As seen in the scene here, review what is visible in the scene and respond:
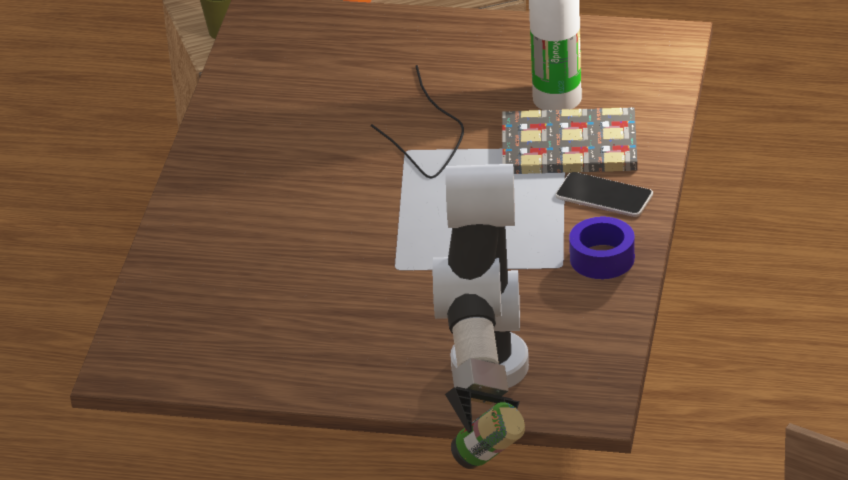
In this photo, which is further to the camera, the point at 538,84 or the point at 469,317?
the point at 538,84

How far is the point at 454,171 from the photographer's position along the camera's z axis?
485.6 cm

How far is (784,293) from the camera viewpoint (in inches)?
258.16

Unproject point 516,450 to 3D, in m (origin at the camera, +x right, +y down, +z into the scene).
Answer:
(0.182, 0.415, 6.220)

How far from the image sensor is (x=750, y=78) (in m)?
7.166

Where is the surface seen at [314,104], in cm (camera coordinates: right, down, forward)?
(-19.9, -24.6, 572.3)

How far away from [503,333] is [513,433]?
0.306 meters

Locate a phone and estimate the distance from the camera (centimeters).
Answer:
(604, 194), 545.1 centimeters

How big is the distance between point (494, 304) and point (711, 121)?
2230 millimetres

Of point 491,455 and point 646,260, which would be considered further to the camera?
point 646,260

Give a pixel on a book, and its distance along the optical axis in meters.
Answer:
(570, 140), 5.561 meters

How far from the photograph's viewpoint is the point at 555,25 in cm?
554.8

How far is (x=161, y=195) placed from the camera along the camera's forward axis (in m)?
5.532

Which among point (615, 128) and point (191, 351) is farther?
point (615, 128)

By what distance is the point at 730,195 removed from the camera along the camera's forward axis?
682.9 centimetres

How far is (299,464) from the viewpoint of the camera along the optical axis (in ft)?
20.413

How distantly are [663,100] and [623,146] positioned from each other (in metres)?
0.180

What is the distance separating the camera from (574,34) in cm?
557.9

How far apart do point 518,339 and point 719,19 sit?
2.401 metres
